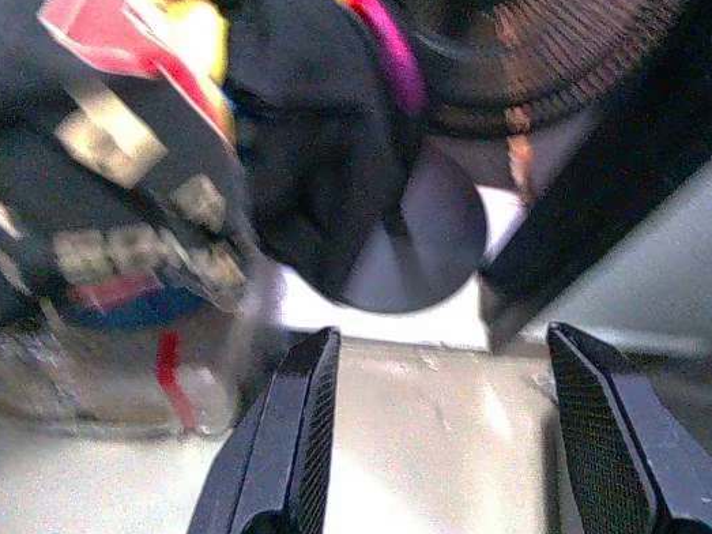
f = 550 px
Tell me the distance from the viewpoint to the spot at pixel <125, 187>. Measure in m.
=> Roughly 0.239 m.
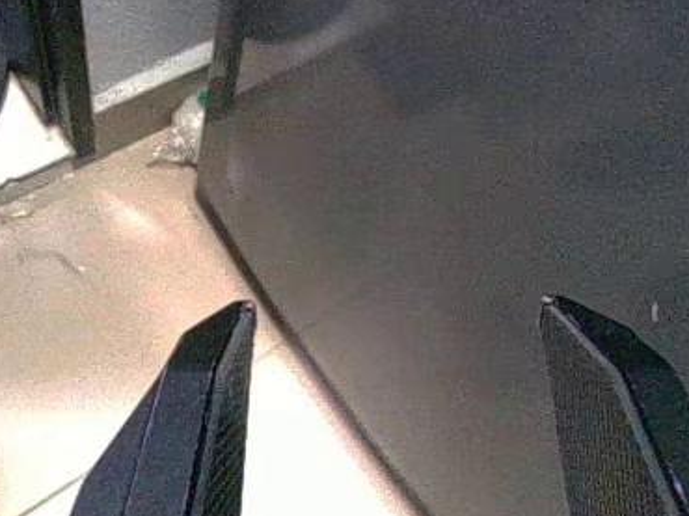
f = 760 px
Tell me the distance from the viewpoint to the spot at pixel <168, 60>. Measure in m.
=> Roughly 0.878 m.
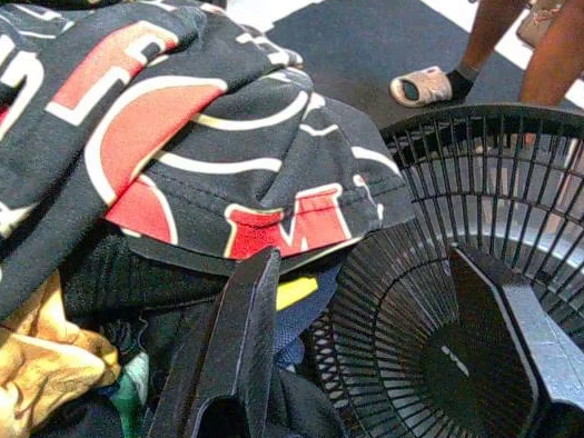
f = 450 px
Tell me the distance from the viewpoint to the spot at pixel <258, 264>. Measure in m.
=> Roughly 0.106 m.
